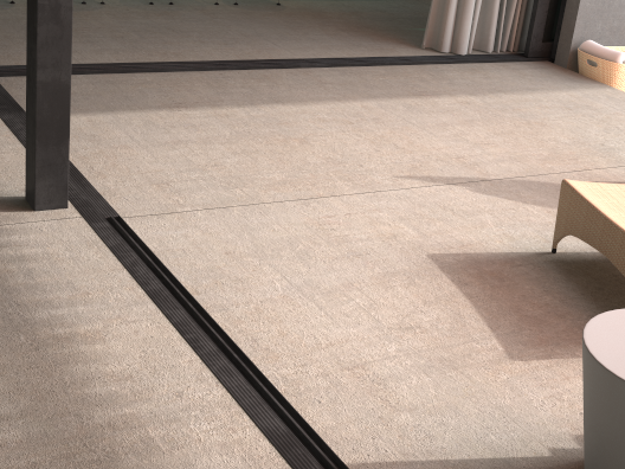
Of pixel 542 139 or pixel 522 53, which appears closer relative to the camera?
pixel 542 139

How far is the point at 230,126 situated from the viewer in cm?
501

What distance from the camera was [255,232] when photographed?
12.7 ft

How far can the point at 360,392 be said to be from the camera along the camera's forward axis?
2.93 metres

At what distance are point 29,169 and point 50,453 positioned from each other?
1545mm

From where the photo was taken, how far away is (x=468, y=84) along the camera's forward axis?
6272mm

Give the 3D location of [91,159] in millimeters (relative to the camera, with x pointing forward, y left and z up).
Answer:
(4390, 920, 315)

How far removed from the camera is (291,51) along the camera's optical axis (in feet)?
21.2

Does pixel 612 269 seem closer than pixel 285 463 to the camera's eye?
No

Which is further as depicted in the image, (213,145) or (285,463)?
(213,145)

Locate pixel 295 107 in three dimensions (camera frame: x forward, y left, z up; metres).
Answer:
(5.42, 0.09, 0.66)

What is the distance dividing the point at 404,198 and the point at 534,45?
3.10 m

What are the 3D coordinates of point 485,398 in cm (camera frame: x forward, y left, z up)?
(296, -49, -46)

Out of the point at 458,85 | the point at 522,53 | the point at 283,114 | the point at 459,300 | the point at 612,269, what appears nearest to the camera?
the point at 459,300

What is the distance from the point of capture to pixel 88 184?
160 inches

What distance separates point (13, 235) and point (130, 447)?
1284 mm

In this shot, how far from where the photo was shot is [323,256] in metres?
3.74

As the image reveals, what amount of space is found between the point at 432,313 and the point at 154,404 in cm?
107

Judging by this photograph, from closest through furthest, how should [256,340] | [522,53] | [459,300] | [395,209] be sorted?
[256,340]
[459,300]
[395,209]
[522,53]

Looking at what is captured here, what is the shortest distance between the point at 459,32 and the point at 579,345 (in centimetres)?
390

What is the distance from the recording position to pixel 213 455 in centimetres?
255

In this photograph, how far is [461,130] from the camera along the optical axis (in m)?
5.36

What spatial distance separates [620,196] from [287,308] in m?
1.38
